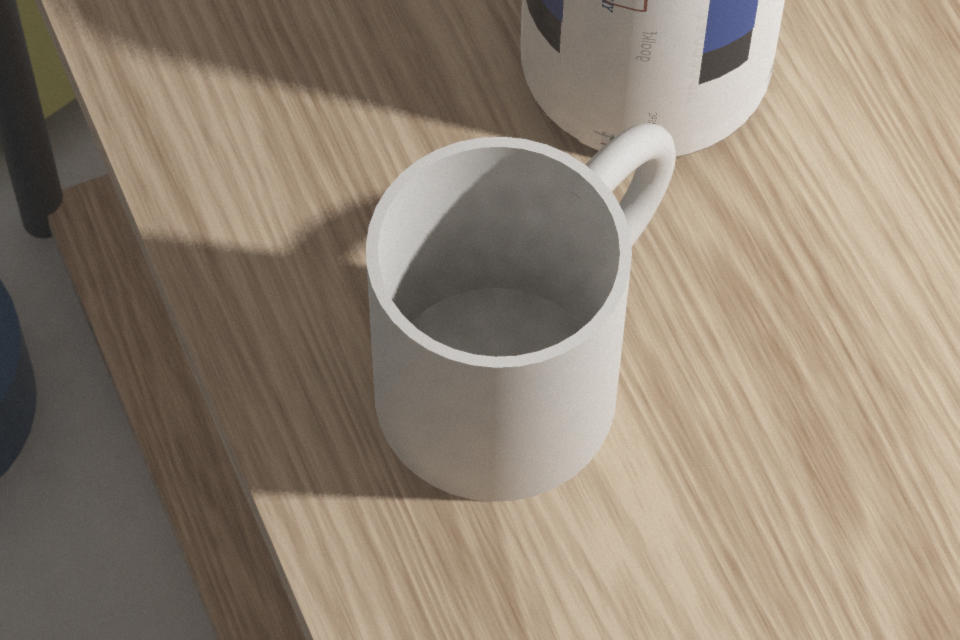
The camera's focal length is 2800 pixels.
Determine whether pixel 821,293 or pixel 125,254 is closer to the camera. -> pixel 821,293
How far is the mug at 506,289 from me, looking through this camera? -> 30.8 in
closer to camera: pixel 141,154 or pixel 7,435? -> pixel 141,154
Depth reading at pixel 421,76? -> 32.4 in
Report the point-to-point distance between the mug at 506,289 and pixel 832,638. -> 5.3 in
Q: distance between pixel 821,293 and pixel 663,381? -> 2.1 in
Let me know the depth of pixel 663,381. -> 30.5 in
